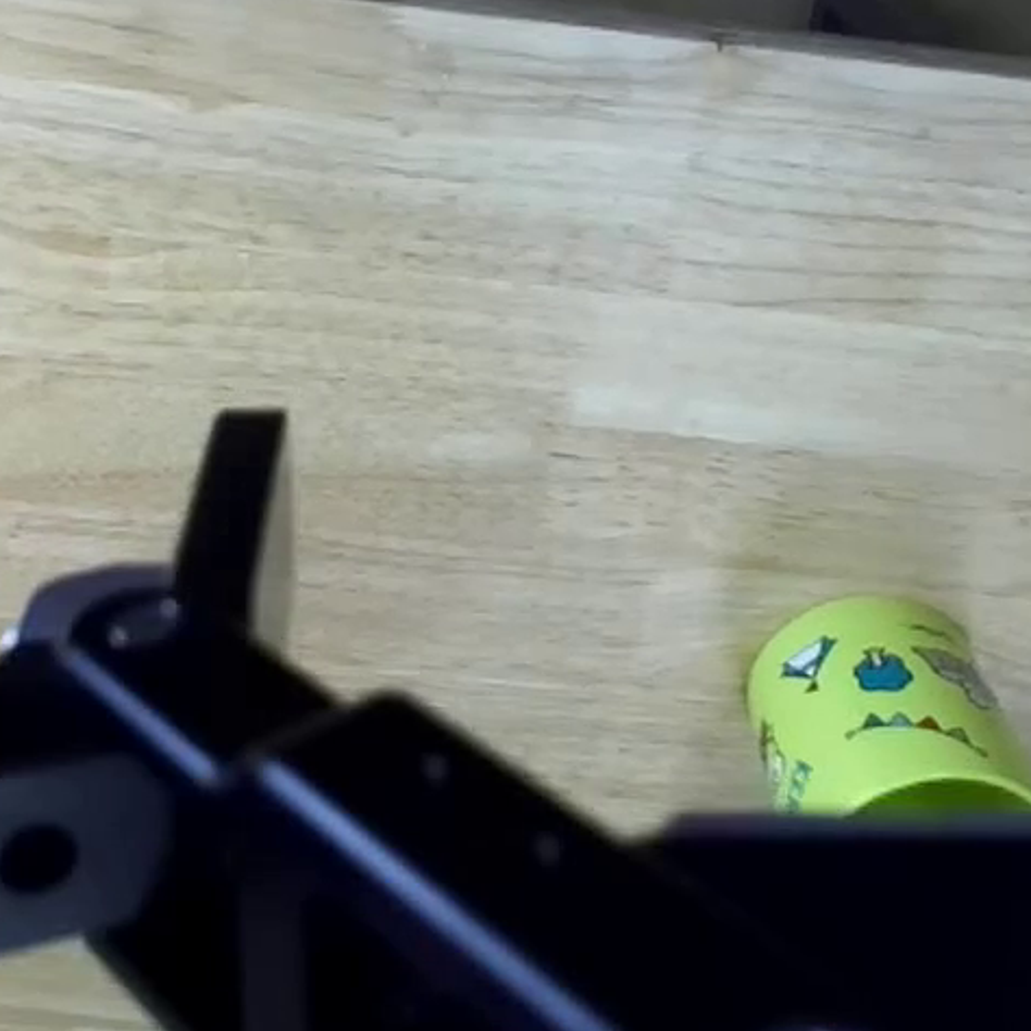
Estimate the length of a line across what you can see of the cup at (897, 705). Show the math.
True size: about 8.5 cm
Edge pixels: (749, 705), (997, 705)
Size in pixels = 997 - 749 = 248 px
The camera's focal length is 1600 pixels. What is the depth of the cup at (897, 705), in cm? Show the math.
Distance = focal length * true size / size in pixels = 1600 * 8.5 / 248 = 54.8 cm
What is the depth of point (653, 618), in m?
0.58
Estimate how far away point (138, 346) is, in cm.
53.0
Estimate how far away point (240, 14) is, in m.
0.49
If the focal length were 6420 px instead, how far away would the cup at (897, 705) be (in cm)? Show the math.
Distance = focal length * true size / size in pixels = 6420 * 8.5 / 248 = 220.0 cm
